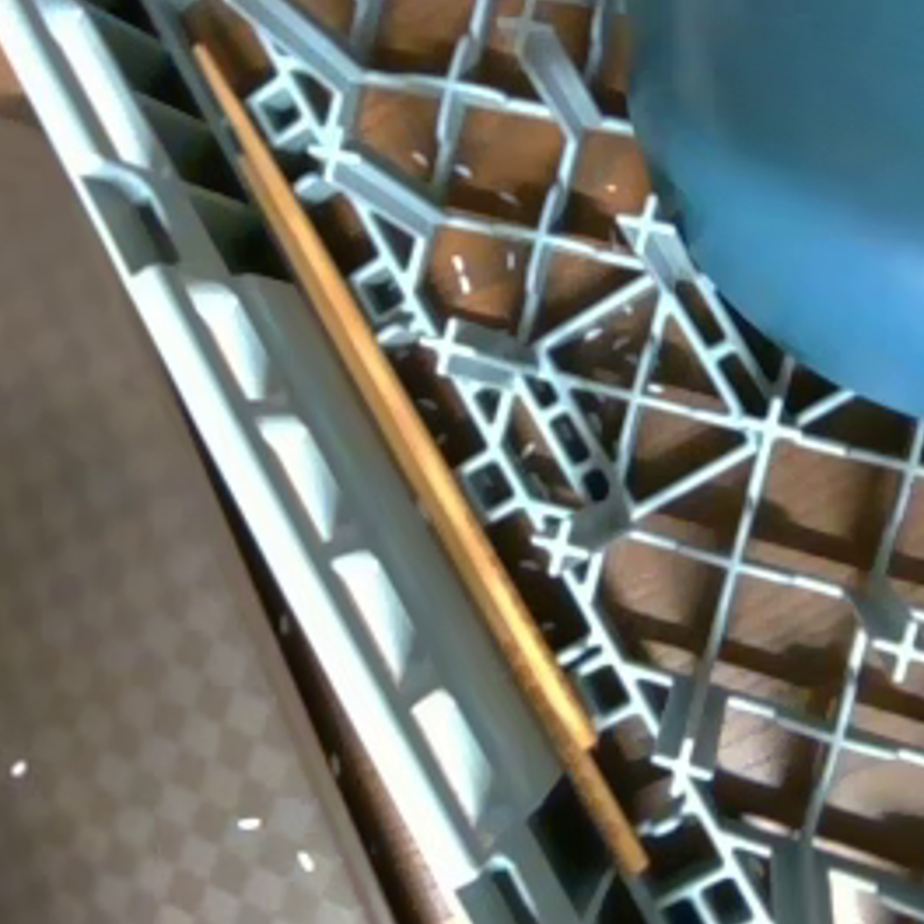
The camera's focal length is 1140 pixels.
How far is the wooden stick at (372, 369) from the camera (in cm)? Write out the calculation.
Actual size ≈ 27.4 cm
Opposite edges: (197, 47), (642, 864)
Apparent size = √((642 - 197)² + (864 - 47)²) = 930 px
Depth = focal length × actual size / apparent size = 1140 × 27.4 / 930 = 33.6 cm
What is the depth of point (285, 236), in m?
0.341
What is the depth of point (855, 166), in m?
0.231
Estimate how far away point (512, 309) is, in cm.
34.5
